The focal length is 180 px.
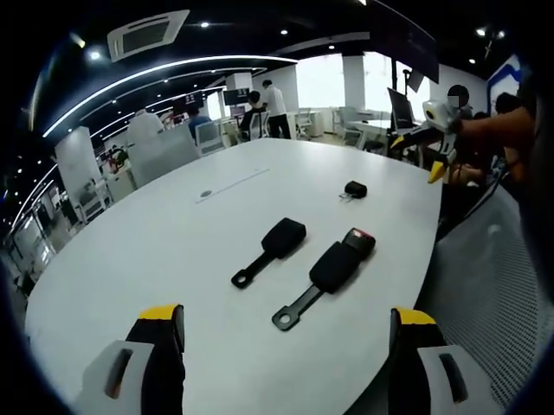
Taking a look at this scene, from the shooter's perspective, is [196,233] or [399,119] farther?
[399,119]

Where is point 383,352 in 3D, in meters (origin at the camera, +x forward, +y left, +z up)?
(0.153, -0.118, -0.159)

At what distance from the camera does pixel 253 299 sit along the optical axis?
239 millimetres

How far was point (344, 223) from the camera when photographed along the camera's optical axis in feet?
1.15

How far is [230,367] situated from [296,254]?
204 millimetres

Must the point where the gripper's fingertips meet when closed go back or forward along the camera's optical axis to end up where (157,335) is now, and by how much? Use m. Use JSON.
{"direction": "back", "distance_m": 0.058}

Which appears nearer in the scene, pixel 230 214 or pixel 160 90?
pixel 230 214

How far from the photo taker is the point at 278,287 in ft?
0.83

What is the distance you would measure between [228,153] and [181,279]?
762 mm

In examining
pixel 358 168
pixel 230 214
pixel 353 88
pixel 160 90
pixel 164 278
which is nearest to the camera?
pixel 164 278

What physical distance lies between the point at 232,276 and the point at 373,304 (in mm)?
216

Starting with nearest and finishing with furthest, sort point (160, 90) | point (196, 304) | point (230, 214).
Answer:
point (196, 304), point (230, 214), point (160, 90)

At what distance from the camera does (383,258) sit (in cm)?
26.9

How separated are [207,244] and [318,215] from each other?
0.768 feet

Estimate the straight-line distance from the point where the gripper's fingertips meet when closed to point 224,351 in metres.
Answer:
0.14

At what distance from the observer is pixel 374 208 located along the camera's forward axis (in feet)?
1.25

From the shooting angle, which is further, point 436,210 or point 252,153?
point 252,153

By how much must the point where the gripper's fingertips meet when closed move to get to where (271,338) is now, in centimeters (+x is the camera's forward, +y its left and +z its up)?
(7.6, 2.0, -8.8)

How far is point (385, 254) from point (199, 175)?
2.254 feet

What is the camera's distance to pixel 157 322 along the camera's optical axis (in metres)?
0.07

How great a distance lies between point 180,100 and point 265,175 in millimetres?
5509

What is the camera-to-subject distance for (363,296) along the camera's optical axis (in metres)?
0.22

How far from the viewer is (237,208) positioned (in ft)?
1.42

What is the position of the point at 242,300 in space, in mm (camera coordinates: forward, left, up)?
(239, 60, -116)

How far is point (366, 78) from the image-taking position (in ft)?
9.89

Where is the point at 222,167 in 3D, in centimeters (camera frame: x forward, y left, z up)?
(70.4, 25.4, 21.5)

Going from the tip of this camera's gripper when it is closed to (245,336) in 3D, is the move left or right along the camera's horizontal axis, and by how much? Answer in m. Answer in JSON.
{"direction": "left", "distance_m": 0.053}
